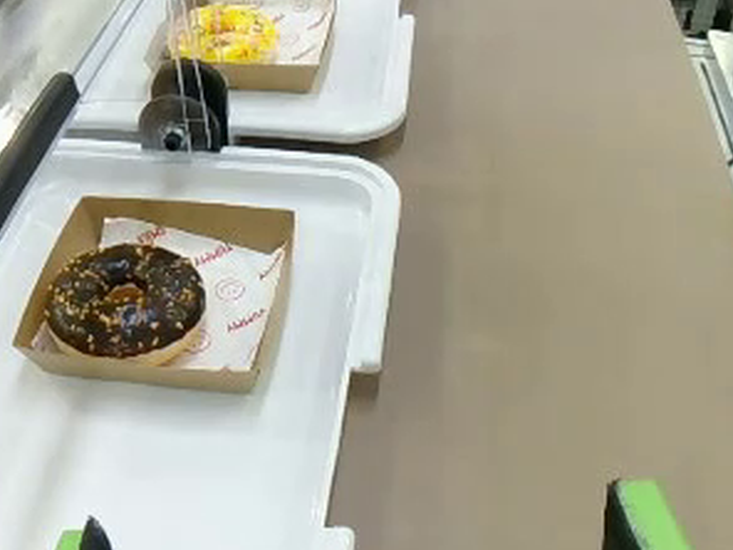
Comparing how far the spot at (342, 174) and the spot at (355, 392) are from the camera, the farther is the spot at (342, 174).
Comparing how far the spot at (18, 95) and the spot at (451, 248) are from the camera, the farther is the spot at (451, 248).
Comparing how far the spot at (704, 263) and the spot at (189, 370) are from the camera, the farther is the spot at (704, 263).
As the crow flies, the spot at (189, 370) to the spot at (451, 248) is 20.1 cm.
From the lens, the spot at (531, 357) is about 52.0 cm away.
The real-world distance between the spot at (704, 263) and the spot at (18, 95) is approximately 44.2 cm.
Measured point to point, the spot at (355, 392) and the spot at (531, 357) are 10.7 cm apart.
